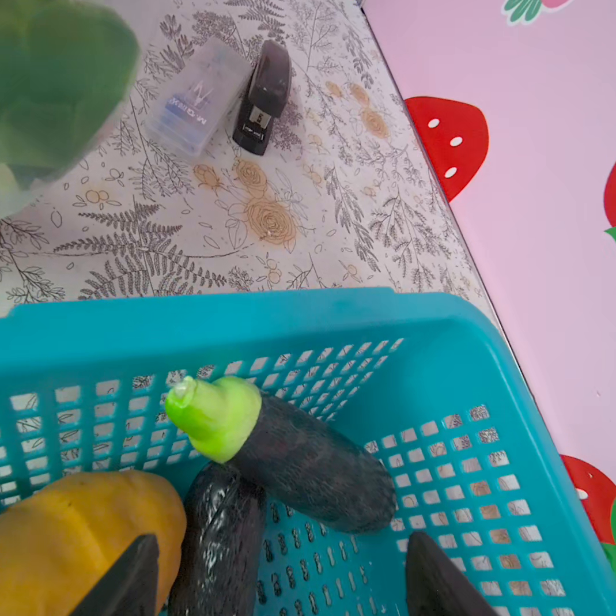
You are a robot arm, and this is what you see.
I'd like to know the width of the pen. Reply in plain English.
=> No pen in view, so I can't say.
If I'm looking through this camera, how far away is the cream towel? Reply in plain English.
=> I don't see a cream towel.
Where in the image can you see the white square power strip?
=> I can't find the white square power strip in this picture.
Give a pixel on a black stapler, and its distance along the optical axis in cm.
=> (265, 95), 29.0 centimetres
